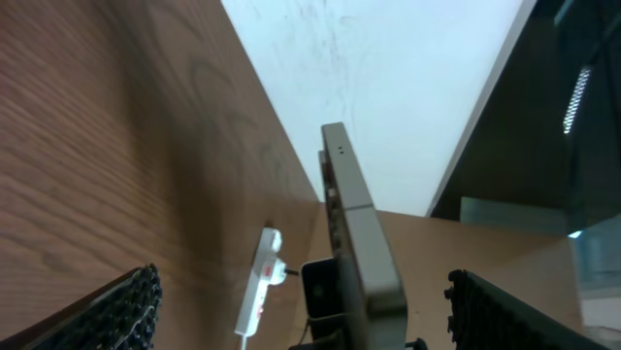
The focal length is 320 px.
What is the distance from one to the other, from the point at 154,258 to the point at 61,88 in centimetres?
20.5

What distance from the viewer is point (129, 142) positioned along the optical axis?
0.307m

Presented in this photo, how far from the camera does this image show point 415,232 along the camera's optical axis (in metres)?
1.014

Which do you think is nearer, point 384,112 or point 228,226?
point 228,226

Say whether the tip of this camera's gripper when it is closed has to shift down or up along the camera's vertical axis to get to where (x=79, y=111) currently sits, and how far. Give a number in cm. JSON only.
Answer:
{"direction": "up", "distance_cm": 8.6}

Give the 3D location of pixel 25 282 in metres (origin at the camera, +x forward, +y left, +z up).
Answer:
(0.234, 0.215, -0.080)

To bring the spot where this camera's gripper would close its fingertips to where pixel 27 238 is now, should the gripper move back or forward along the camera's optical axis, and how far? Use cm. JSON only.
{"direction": "forward", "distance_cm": 13.5}

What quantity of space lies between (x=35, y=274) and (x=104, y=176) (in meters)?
0.091

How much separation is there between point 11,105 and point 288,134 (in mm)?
544

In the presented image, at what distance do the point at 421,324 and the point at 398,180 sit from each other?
41.9 centimetres

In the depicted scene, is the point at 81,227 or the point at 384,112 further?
the point at 384,112

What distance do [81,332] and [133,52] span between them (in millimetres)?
304

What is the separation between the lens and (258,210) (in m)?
0.644

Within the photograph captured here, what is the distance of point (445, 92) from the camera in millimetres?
503

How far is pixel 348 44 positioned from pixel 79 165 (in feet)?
1.182

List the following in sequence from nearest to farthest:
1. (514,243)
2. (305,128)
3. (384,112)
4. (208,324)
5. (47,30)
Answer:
(47,30)
(208,324)
(384,112)
(305,128)
(514,243)

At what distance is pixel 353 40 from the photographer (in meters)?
0.442

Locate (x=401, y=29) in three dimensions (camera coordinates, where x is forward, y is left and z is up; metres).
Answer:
(0.413, -0.117, 0.191)

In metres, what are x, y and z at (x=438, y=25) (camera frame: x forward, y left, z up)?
(0.396, -0.159, 0.189)

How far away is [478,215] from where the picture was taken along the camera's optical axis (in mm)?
1001

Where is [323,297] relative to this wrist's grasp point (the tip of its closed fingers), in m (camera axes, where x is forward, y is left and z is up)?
(0.142, -0.009, -0.058)

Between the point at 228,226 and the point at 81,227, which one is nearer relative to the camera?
the point at 81,227

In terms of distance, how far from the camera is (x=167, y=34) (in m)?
0.335

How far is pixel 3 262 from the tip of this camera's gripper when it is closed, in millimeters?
249

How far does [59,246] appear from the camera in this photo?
25.4 cm

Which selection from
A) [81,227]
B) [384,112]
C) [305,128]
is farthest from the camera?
[305,128]

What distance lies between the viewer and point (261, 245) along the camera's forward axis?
657mm
